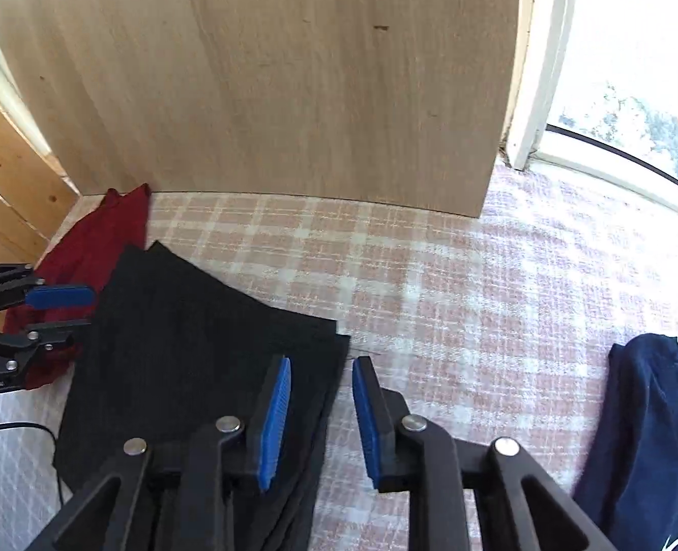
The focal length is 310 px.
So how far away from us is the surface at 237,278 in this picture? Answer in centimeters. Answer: 22.6 cm.
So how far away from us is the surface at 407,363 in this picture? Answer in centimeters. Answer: 18.0 cm.
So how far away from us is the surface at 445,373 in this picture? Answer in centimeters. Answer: 17.4 cm.
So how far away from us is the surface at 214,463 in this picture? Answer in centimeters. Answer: 6.1 cm.
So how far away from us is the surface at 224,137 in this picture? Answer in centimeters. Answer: 23.3 cm.
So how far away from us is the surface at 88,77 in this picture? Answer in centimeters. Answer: 18.4 cm.
